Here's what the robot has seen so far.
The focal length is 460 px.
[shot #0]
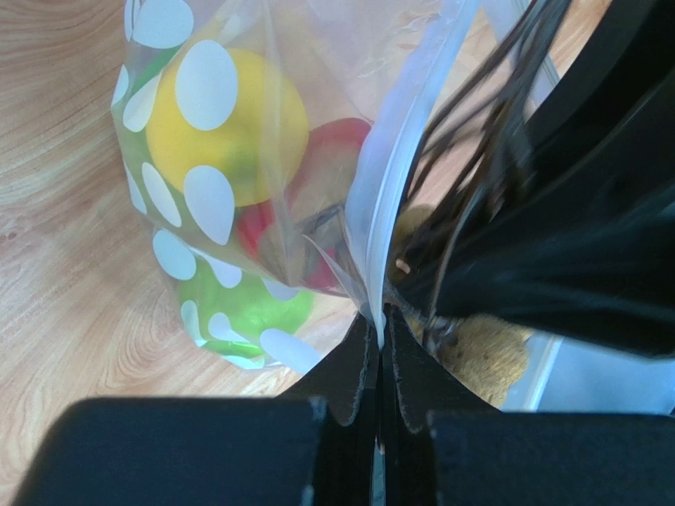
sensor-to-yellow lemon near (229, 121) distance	17.1 centimetres
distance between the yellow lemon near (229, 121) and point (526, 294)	12.0 centimetres
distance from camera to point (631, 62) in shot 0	8.6 centimetres
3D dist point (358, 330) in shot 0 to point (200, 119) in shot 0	10.4 centimetres
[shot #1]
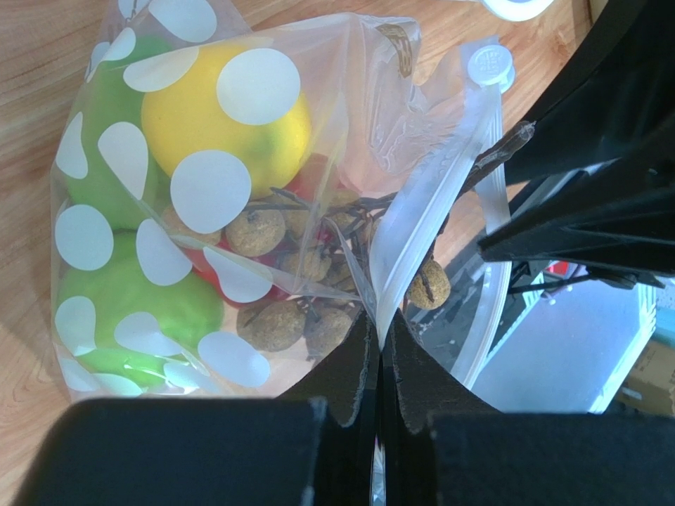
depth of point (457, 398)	7.7 centimetres
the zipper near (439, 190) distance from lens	13.9 centimetres
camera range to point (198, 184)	17.9 centimetres
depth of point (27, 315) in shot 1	26.2 centimetres
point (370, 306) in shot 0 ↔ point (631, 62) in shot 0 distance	8.3 centimetres
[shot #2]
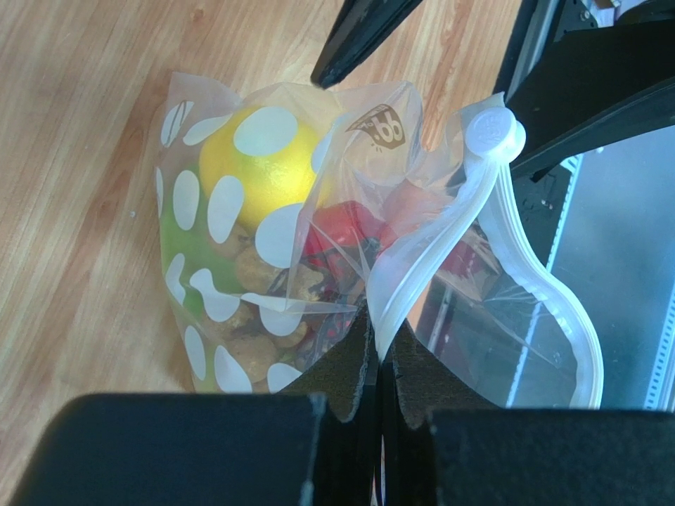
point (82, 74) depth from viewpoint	27.4 centimetres
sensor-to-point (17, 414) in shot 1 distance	27.1 centimetres
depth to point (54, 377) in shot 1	27.7 centimetres
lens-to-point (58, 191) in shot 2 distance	27.3 centimetres
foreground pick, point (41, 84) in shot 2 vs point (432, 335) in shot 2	point (41, 84) in shot 2
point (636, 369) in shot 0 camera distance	63.5 centimetres
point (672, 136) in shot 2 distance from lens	64.0 centimetres
